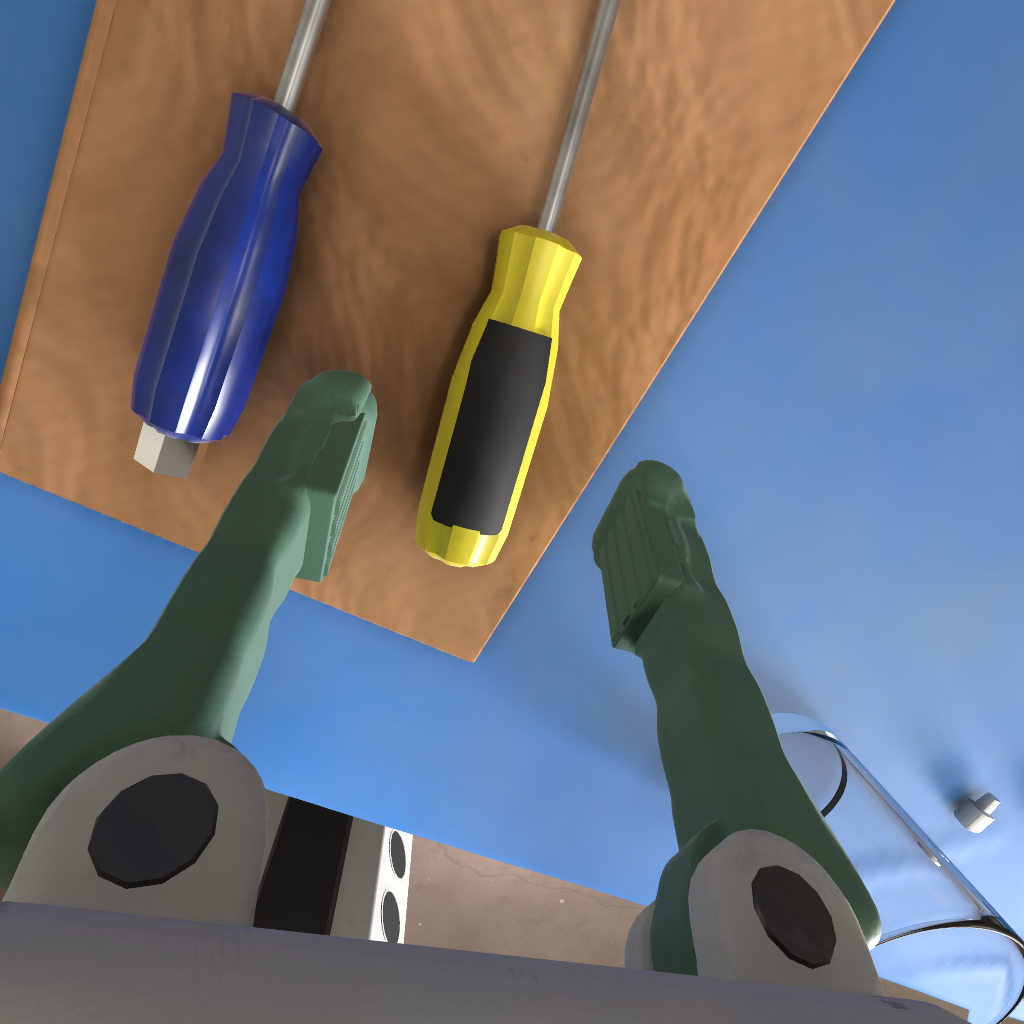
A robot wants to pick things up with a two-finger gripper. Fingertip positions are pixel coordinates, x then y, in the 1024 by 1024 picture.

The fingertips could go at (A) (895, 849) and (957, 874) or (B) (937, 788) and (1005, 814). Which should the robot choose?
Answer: B

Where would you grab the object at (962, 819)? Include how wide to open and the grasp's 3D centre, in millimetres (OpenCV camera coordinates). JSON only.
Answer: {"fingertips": [[925, 830], [1017, 772]], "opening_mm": 51, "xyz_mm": [227, 144, 281]}

